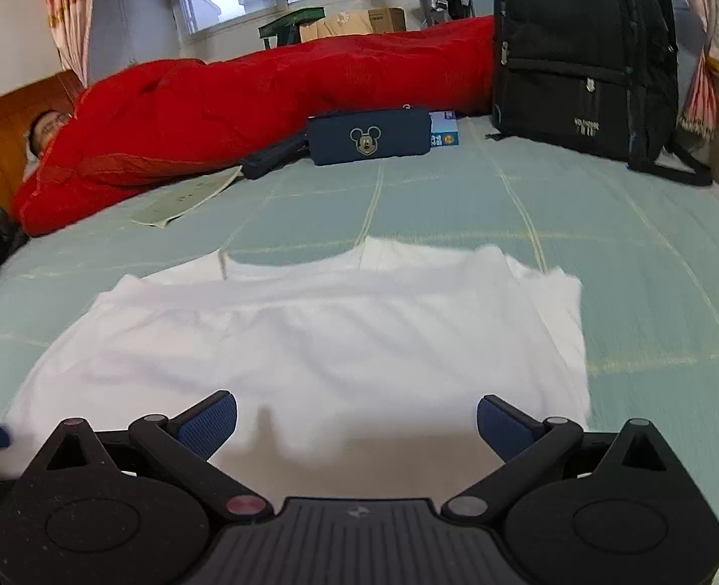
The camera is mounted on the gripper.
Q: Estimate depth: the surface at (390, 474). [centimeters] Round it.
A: 16
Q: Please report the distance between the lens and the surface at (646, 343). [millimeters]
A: 197
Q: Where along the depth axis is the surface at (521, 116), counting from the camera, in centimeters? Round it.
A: 57
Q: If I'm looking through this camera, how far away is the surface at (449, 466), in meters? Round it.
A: 0.16
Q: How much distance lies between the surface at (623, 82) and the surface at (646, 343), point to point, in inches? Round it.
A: 19
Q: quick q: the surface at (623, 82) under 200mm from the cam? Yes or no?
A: No.
